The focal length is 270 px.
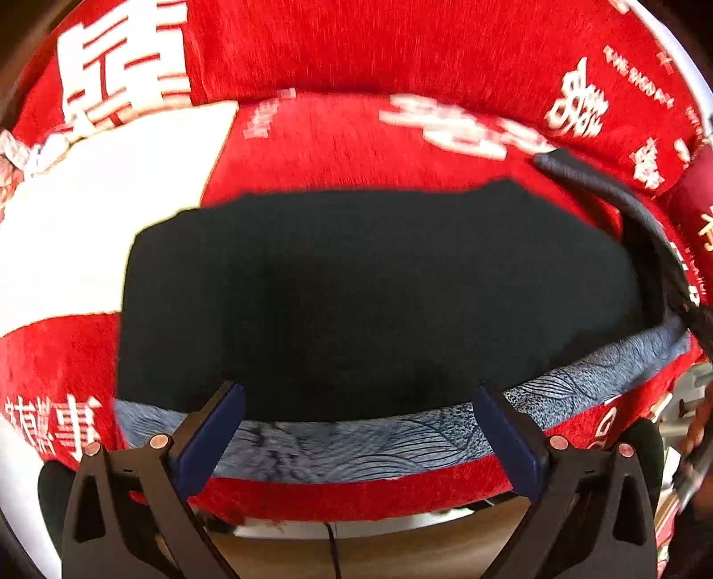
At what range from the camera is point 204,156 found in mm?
248

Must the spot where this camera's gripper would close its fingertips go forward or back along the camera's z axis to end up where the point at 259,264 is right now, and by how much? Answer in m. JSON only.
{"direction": "forward", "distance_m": 0.033}

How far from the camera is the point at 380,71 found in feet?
0.990

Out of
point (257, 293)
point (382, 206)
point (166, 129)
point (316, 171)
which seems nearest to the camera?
point (257, 293)

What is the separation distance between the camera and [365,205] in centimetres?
19.3

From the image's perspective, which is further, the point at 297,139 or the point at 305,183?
the point at 297,139

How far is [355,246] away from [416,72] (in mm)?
349

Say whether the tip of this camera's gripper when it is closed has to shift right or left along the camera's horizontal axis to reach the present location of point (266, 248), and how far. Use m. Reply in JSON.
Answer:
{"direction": "left", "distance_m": 0.060}

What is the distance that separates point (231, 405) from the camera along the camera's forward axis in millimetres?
95

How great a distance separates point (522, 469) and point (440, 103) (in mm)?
495

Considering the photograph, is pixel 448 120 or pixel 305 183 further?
pixel 448 120

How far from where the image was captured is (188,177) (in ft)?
0.752

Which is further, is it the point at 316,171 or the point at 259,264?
the point at 316,171

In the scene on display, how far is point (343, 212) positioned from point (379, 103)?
0.284 meters

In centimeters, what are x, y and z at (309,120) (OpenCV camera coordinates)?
(-6.3, -23.3, 28.8)

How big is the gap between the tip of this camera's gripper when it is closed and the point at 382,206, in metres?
0.125

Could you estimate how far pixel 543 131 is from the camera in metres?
0.366

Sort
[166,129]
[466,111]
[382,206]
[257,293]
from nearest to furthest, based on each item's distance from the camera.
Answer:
1. [257,293]
2. [382,206]
3. [166,129]
4. [466,111]

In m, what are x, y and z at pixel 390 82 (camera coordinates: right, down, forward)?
(0.049, -0.344, 0.322)

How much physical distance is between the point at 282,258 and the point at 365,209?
70 mm

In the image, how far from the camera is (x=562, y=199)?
27.0 centimetres

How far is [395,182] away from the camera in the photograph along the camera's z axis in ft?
0.758

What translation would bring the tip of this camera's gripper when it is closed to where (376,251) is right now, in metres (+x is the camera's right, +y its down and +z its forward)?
(0.012, -0.069, 0.048)

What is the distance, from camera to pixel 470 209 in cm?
20.0

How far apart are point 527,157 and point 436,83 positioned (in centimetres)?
18.3

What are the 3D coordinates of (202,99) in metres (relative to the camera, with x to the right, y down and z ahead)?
(-0.257, -0.336, 0.301)

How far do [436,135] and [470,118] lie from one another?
136mm
